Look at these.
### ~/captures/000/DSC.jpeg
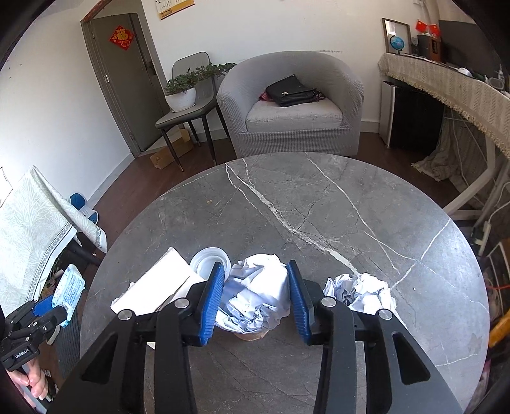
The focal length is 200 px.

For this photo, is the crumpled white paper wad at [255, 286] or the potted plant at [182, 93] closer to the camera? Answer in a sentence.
That would be the crumpled white paper wad.
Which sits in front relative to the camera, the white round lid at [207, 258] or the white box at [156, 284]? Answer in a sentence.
The white box is the nearer one.
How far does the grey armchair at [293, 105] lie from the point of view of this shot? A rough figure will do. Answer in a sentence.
The depth is 0.91m.
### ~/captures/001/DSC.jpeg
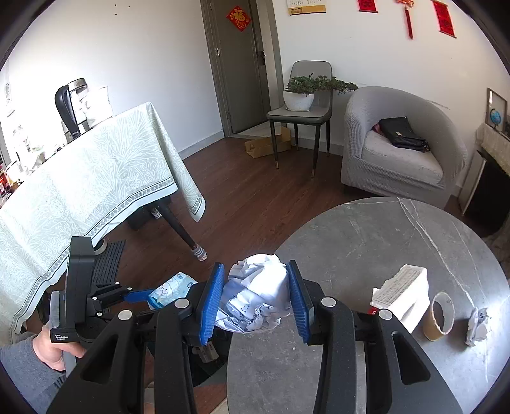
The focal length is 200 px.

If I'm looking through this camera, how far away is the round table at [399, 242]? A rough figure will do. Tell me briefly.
Roughly 0.23m from the viewpoint.
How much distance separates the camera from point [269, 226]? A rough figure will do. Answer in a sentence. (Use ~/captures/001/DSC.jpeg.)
The camera is 1.03m from point [269, 226].
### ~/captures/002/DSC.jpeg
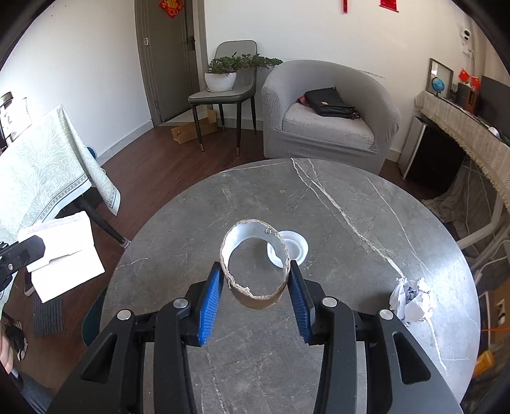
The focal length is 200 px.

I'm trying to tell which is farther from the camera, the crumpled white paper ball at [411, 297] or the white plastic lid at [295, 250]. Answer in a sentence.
That's the white plastic lid.
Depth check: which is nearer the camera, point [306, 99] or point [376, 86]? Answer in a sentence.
That's point [376, 86].
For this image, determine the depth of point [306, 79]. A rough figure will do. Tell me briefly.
Approximately 1.03m.
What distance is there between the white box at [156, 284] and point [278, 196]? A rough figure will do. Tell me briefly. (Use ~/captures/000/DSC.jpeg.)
Somewhere around 0.16m.
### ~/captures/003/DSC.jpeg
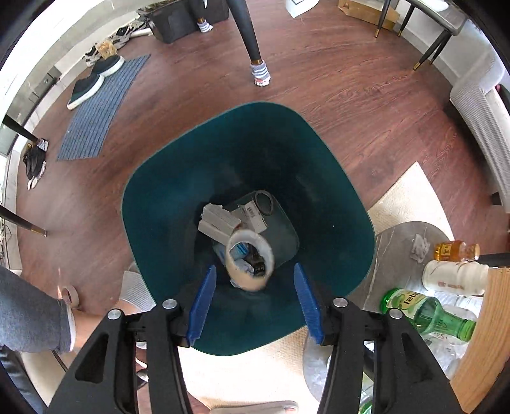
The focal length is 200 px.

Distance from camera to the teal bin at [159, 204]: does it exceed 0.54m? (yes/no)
no
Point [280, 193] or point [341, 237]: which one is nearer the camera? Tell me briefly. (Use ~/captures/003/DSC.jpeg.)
point [341, 237]
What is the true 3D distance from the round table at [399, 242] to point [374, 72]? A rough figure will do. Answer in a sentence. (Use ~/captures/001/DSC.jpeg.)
The distance is about 1.43m.
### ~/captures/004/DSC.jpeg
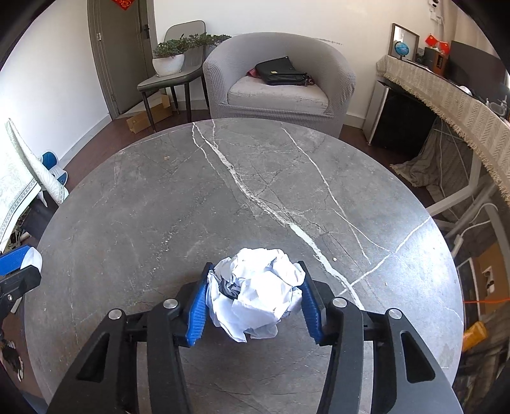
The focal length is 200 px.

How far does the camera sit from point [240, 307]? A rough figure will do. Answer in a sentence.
I'd say 0.09m.
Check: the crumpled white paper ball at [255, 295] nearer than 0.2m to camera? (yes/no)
yes
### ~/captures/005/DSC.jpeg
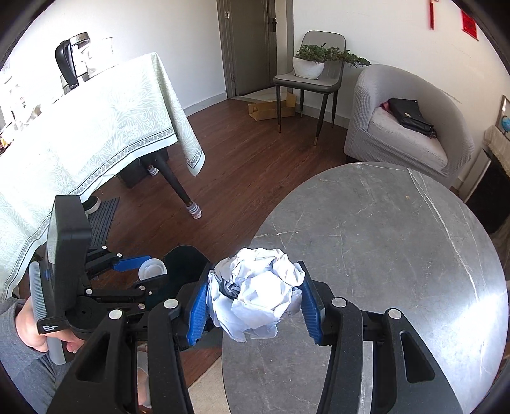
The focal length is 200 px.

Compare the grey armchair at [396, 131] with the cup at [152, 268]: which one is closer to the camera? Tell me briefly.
The cup, by the look of it.
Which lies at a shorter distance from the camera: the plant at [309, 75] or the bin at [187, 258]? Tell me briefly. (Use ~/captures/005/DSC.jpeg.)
The bin, it seems.
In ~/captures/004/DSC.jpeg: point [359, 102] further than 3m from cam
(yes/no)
no
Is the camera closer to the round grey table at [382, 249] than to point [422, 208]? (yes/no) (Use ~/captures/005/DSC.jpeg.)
yes
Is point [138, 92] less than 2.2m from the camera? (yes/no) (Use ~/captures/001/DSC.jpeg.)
yes
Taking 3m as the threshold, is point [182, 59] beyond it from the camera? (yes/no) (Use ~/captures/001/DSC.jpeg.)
no
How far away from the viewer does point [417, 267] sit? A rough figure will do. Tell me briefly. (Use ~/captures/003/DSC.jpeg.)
0.29m, roughly.
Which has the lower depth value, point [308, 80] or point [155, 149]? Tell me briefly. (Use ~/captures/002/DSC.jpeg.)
Looks like point [308, 80].
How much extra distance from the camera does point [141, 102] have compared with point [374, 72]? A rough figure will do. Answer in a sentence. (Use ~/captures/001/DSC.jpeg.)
That's about 0.42m.
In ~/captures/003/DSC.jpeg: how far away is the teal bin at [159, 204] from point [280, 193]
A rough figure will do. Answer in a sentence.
They're about 0.25m apart.
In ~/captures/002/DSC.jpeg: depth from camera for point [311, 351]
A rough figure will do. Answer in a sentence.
I'd say 0.13m.
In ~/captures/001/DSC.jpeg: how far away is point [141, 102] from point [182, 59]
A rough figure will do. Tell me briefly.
Approximately 0.63m.
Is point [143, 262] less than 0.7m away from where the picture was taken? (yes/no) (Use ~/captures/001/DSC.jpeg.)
no
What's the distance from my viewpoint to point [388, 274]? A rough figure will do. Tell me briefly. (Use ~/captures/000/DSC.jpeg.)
About 0.14m.
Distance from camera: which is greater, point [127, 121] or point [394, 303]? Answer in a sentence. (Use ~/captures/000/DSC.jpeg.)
That would be point [127, 121].
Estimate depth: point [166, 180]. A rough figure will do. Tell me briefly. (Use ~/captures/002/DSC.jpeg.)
1.17m or so.
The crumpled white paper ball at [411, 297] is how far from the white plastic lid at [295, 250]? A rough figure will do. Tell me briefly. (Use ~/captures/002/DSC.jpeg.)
Approximately 0.13m.
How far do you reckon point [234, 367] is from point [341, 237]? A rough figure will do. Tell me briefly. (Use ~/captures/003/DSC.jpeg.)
About 0.44m.
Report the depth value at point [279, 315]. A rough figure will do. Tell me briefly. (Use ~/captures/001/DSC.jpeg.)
Roughly 0.10m.
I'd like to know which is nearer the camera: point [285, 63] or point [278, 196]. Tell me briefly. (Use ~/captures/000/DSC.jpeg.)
Point [278, 196], by the look of it.
